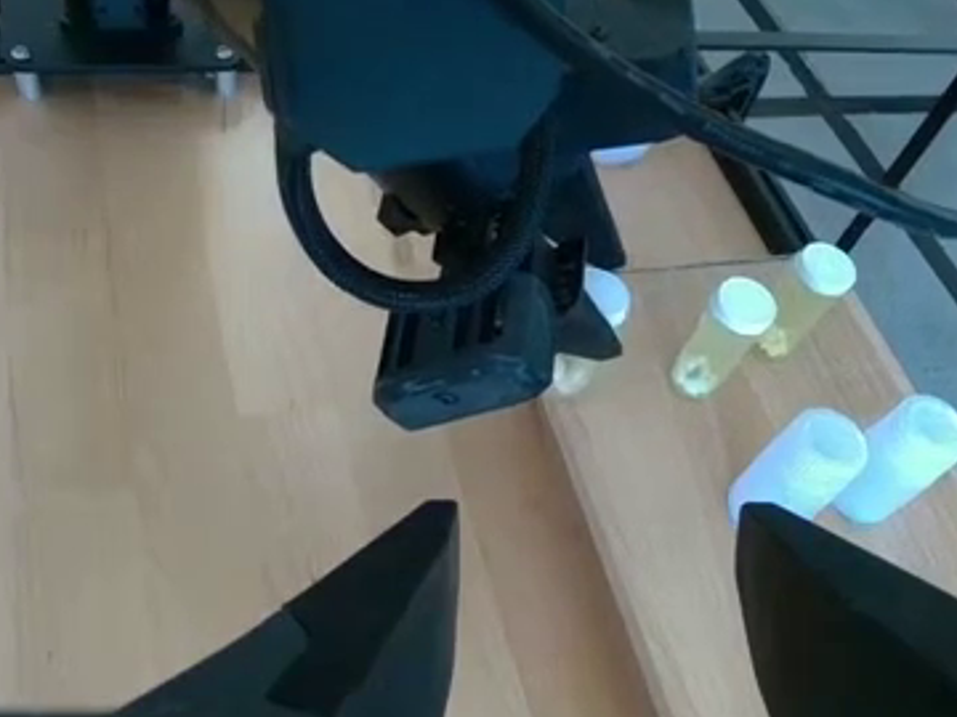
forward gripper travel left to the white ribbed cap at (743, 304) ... 261 mm
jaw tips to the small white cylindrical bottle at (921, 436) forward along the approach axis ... 225 mm
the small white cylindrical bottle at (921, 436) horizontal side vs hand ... right
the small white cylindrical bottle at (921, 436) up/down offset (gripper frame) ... down: 80 mm
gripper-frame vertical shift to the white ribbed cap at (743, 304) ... down: 34 mm
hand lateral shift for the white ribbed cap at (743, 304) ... right: 85 mm
